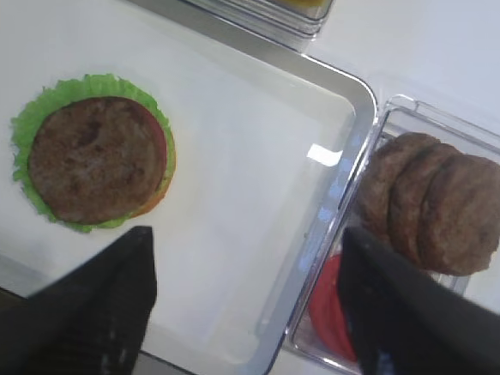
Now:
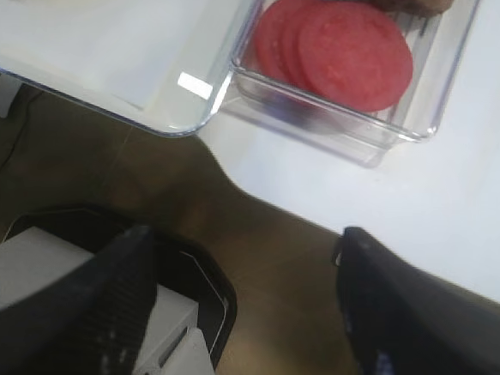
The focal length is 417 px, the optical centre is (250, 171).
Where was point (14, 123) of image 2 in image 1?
hidden
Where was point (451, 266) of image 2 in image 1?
out of view
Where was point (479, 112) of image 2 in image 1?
hidden
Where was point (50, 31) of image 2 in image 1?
hidden
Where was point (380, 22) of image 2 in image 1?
hidden
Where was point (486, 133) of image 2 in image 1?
out of view
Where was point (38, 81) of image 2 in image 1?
hidden
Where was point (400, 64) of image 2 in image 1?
hidden
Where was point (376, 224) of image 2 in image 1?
out of view
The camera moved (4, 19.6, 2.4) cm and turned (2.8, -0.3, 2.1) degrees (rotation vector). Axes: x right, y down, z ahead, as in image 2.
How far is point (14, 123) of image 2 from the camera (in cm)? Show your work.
Match in image 1: hidden, so can't triangulate
Depth by eye ~ 106.7 cm
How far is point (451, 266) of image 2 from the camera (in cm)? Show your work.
Match in image 1: out of view, so can't triangulate
Depth by eye ~ 28.8 cm
